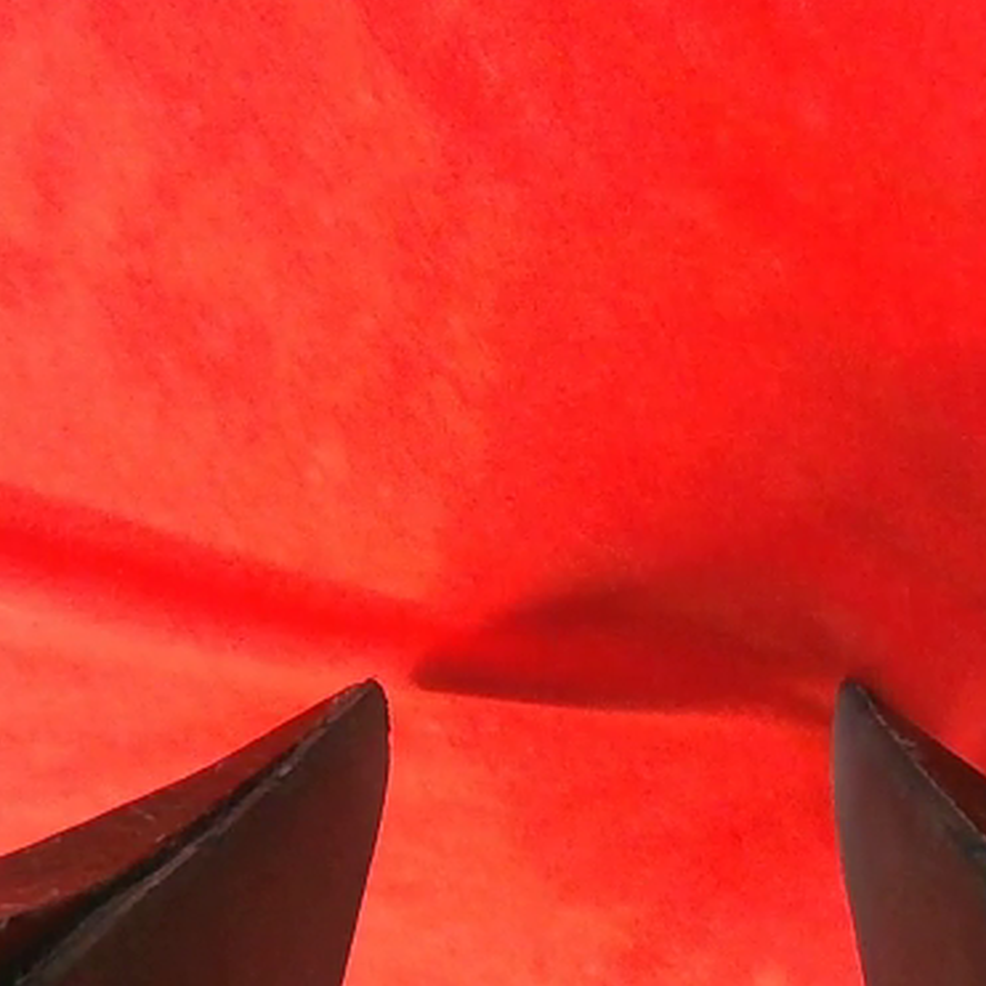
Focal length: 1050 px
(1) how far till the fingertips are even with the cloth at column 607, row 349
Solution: 29 millimetres
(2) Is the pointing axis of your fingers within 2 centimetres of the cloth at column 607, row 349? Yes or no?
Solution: no
